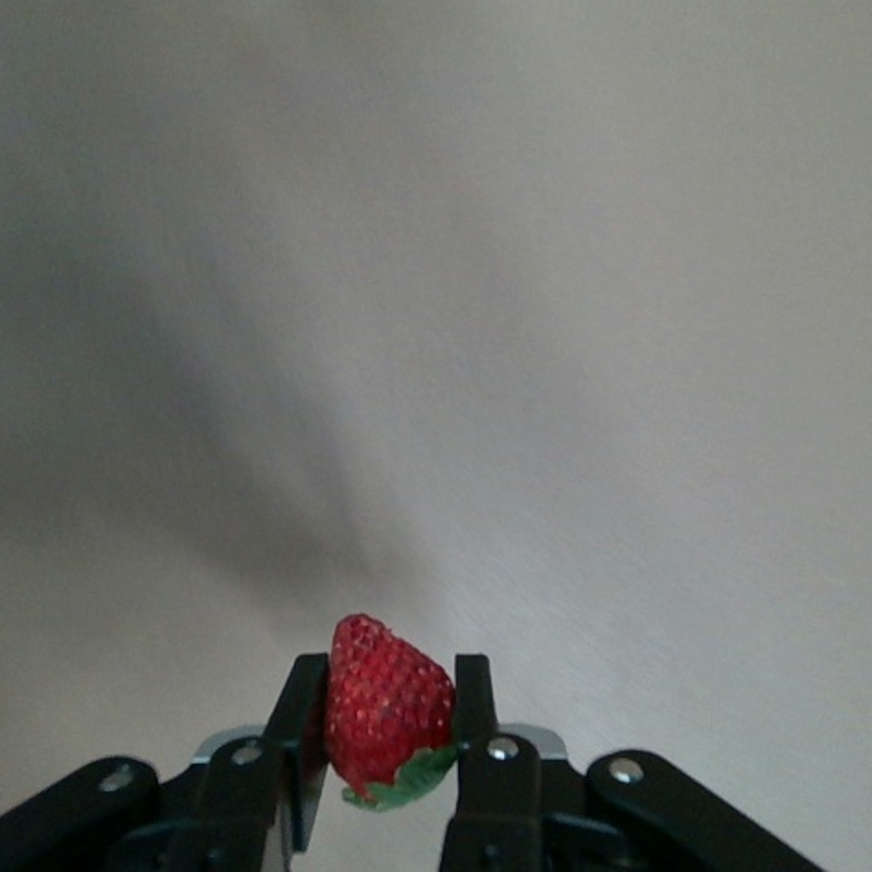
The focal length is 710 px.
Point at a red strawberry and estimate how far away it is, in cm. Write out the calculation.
Pixel: (387, 712)
Edges: (390, 630), (390, 808)
Size in the image = 808 - 630 = 178 px
Physical size: about 3.5 cm
Distance from the camera = focal length * physical size / size in the image = 710 * 3.5 / 178 = 14.0 cm
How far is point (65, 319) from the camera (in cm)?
21.3
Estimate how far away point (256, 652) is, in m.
0.213
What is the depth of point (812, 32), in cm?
25.2
